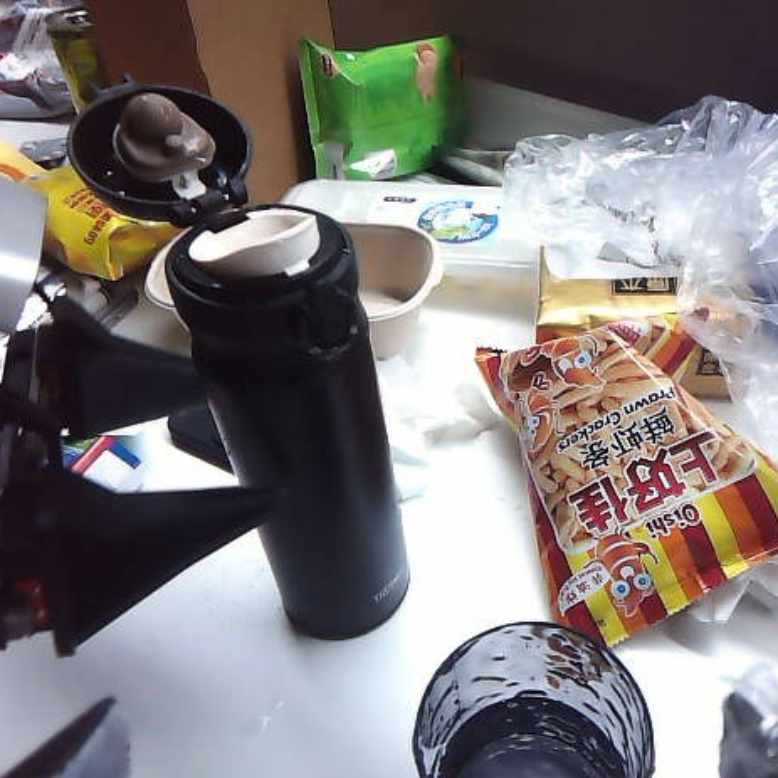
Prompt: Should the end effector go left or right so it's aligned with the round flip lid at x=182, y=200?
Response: Left

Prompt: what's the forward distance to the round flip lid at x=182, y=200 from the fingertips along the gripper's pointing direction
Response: ~20.5 centimetres

